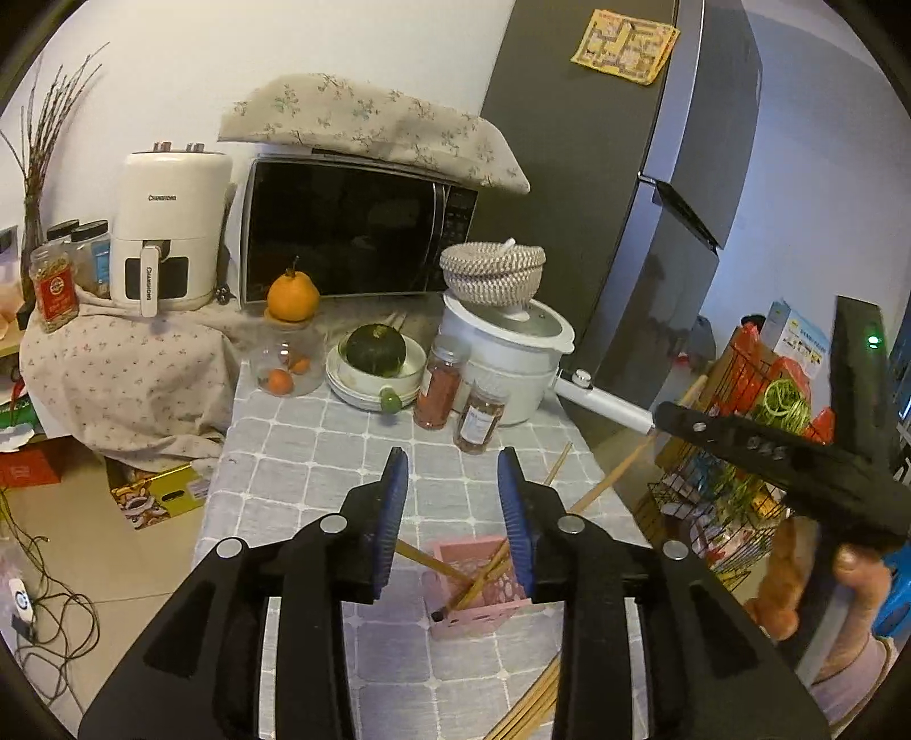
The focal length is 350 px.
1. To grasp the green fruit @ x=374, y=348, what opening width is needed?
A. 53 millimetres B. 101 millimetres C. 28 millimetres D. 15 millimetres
B.
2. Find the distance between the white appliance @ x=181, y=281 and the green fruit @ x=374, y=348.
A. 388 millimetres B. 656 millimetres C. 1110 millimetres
A.
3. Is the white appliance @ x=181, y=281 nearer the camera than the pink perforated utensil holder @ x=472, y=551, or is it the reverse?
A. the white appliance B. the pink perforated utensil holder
B.
